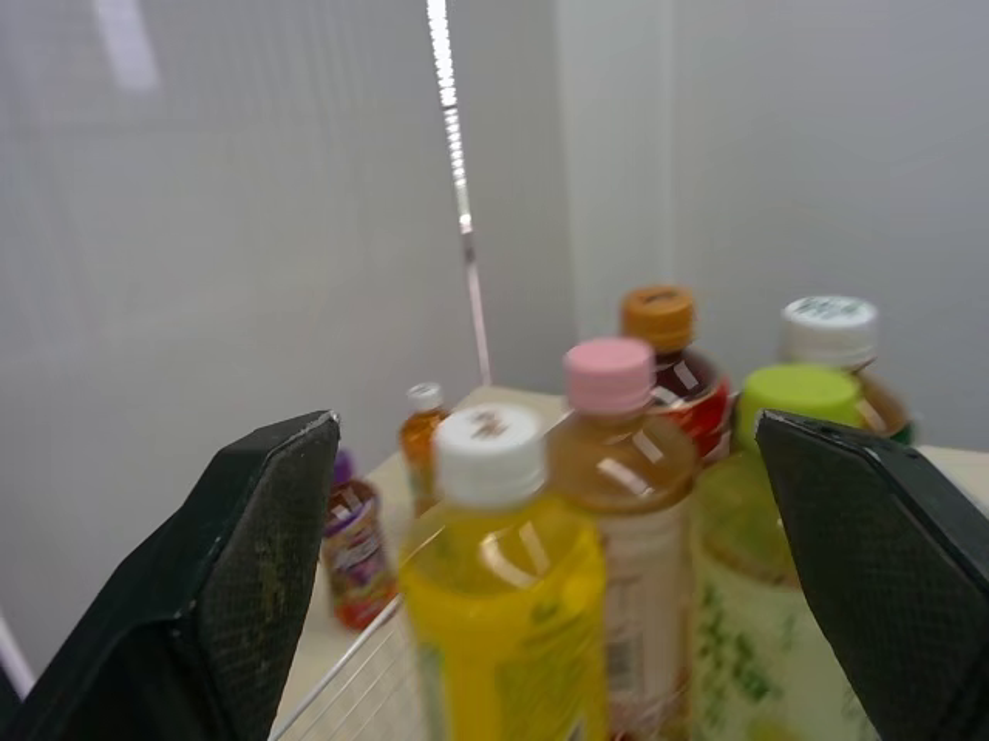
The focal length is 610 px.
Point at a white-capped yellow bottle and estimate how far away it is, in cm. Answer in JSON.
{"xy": [502, 567], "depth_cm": 17.1}
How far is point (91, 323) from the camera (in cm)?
58.9
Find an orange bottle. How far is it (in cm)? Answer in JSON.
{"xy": [418, 433], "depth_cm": 58.0}
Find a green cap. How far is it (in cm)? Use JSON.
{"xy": [819, 392], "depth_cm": 19.3}
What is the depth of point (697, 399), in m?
0.241
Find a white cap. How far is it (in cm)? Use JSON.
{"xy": [489, 443], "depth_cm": 17.1}
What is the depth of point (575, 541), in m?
0.183
